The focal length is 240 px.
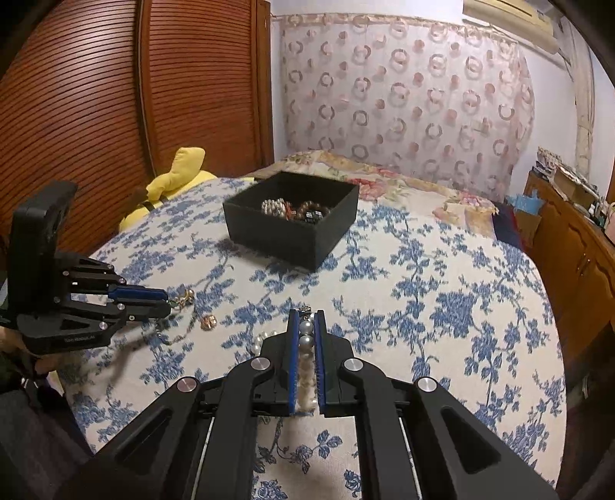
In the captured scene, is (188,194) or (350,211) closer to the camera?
(350,211)

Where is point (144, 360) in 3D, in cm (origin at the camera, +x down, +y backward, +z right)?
(9.2, -16.4, -14.7)

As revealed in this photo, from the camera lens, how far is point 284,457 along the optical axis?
0.115 meters

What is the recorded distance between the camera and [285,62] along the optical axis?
1.676 meters

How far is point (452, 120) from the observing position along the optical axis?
4.613ft

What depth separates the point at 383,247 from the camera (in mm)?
283

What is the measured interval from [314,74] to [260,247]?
2164 mm

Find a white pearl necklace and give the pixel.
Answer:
(306, 334)

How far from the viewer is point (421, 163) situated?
5.769ft

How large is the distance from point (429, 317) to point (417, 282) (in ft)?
0.155

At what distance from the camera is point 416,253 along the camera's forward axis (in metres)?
0.274

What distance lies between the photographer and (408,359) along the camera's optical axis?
0.169 m

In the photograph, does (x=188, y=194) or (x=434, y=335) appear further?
(x=188, y=194)

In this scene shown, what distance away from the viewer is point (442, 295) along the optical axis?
0.219m

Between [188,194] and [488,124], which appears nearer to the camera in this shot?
[188,194]

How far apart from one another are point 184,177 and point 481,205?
1398 millimetres

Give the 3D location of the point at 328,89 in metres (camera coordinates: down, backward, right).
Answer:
(-1.520, -1.717, 0.194)

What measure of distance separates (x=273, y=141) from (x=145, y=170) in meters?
1.699
